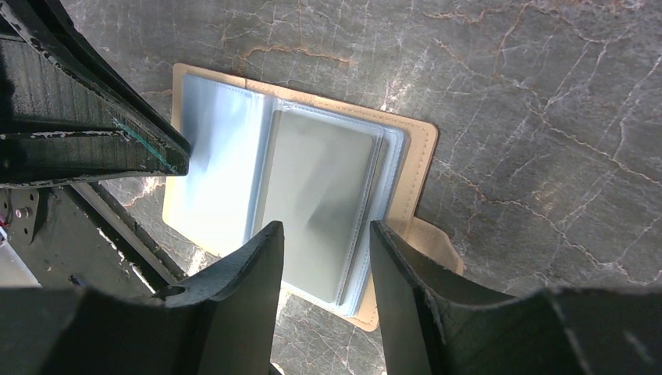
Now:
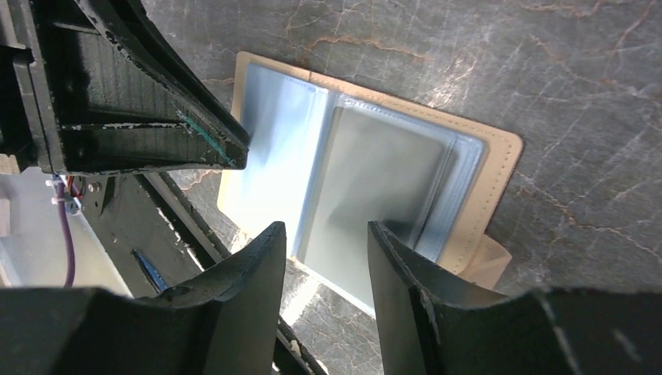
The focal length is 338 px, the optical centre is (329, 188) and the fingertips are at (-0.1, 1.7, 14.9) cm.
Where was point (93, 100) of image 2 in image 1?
[18, 109]
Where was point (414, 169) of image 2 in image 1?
[353, 163]
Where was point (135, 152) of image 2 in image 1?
[68, 162]
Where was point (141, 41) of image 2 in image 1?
[70, 49]
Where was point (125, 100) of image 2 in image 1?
[55, 109]
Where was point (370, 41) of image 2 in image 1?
[300, 48]
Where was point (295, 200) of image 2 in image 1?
[241, 204]
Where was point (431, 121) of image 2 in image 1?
[359, 117]
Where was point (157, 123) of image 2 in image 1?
[91, 131]
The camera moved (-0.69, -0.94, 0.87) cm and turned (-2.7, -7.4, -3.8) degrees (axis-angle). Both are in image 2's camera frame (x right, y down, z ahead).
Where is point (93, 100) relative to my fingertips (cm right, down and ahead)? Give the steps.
Match in image 1: (18, 109)
Lens distortion: small
Without the rotation = (18, 109) rotated by (2.7, 7.4, 3.8) degrees = (93, 83)
Parallax in y = 83 − 100 = -17 px
Pixels from centre = 83 − 188 = -105 px
Depth = (focal length × move down − pixels from centre × move ahead) / parallax = (338 × (-0.94) − (-105) × 0.87) / (-17) = (-317.72 − (-91.35)) / (-17) = -226.37 / (-17) = 13.3 cm
Right of the camera = (x − centre x) × depth / focal length = (93 − 329) × 13.3 / 338 = -9.3 cm
Down from the camera = (y − centre y) × depth / focal length = (100 − 188) × 13.3 / 338 = -3.5 cm
Offset = (right, down, depth) − fingertips = (-9.3, -3.5, 13.3) − (-0.1, 1.7, 14.9) = (-9.2, -5.2, -1.6) cm
If I closed now, would that point be between the fingertips? no
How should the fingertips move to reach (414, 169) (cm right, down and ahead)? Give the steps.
Match in image 1: (353, 163)
Lens distortion: small
Without the rotation = (353, 163) rotated by (2.7, 7.4, 3.8) degrees = (400, 149)
Parallax in y = 149 − 169 = -20 px
Pixels from centre = 149 − 188 = -39 px
Depth = (focal length × move down − pixels from centre × move ahead) / parallax = (338 × (-0.94) − (-39) × 0.87) / (-20) = (-317.72 − (-33.93)) / (-20) = -283.79 / (-20) = 14.2 cm
Right of the camera = (x − centre x) × depth / focal length = (414 − 329) × 14.2 / 338 = 3.6 cm
Down from the camera = (y − centre y) × depth / focal length = (169 − 188) × 14.2 / 338 = -0.8 cm
Offset = (right, down, depth) − fingertips = (3.6, -0.8, 14.2) − (-0.1, 1.7, 14.9) = (3.7, -2.5, -0.7) cm
If I closed now, would that point be between the fingertips? no
